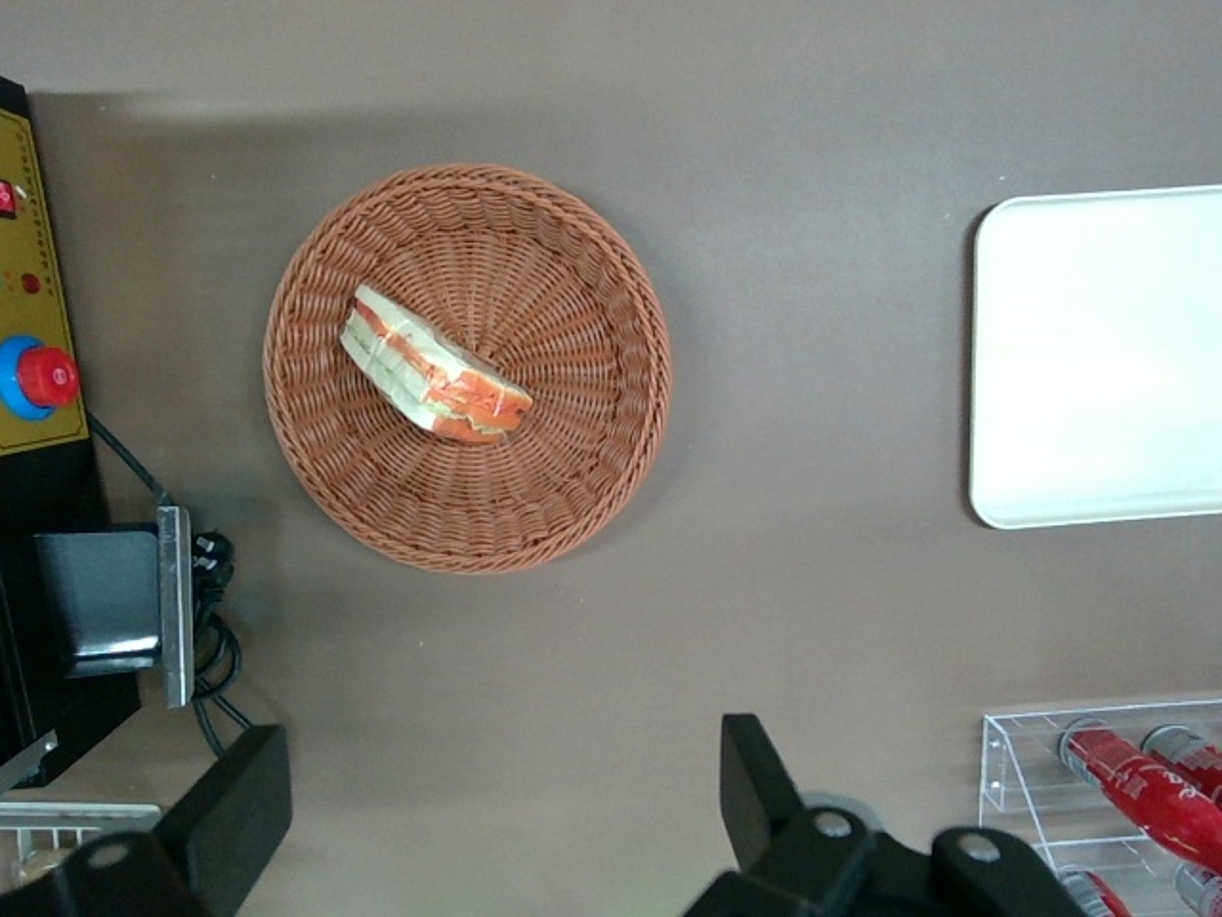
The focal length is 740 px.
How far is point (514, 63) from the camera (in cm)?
55.3
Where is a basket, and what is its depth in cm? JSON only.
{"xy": [485, 249], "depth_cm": 56.2}
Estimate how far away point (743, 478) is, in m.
0.61
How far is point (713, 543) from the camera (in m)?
0.62
